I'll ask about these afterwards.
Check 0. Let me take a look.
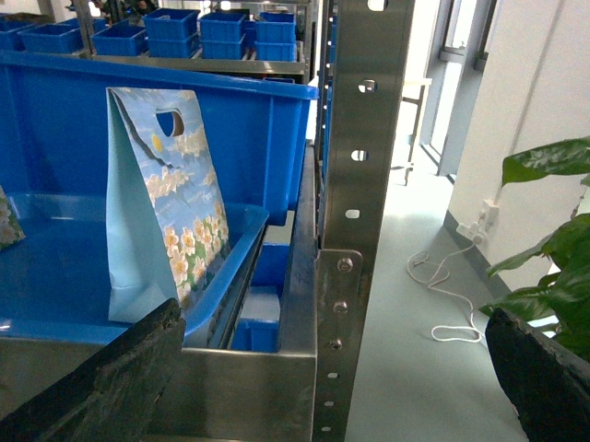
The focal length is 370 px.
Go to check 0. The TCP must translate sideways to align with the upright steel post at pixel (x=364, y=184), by 3.3 centimetres right.
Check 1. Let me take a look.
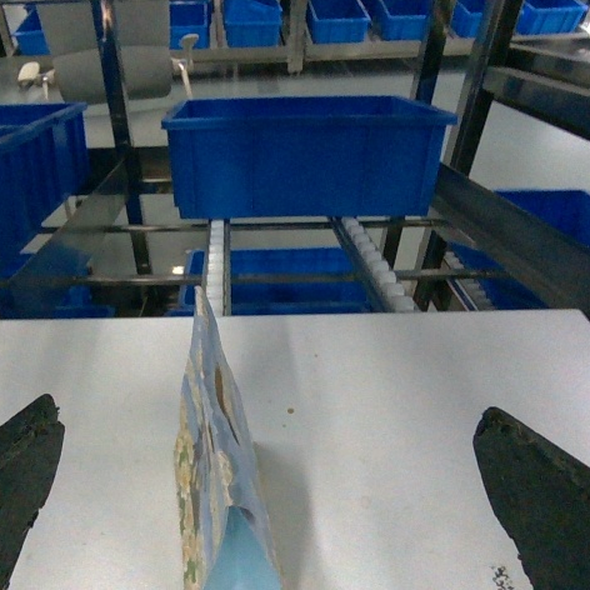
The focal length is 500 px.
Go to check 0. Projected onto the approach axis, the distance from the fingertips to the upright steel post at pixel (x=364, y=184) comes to 17.7 centimetres.
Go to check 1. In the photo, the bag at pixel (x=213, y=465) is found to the left of the gripper.
